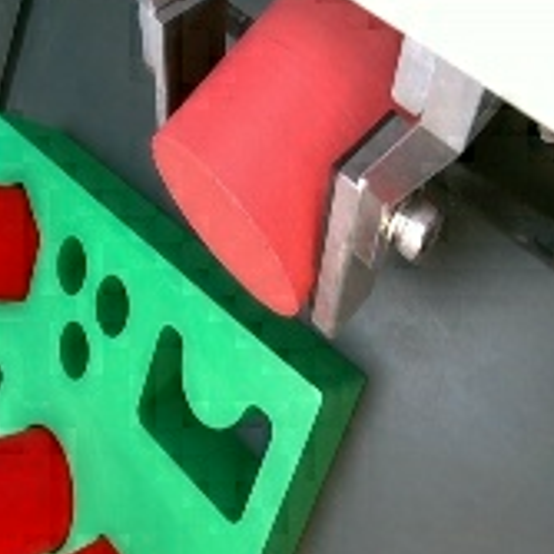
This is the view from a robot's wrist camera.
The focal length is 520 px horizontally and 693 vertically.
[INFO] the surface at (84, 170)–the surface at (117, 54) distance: 6.3 cm
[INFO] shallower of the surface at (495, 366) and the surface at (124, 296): The surface at (495, 366)
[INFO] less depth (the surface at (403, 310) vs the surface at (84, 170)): The surface at (403, 310)
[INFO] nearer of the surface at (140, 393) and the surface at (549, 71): The surface at (549, 71)
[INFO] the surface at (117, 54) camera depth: 30.4 cm
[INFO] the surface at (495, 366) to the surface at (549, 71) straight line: 15.4 cm
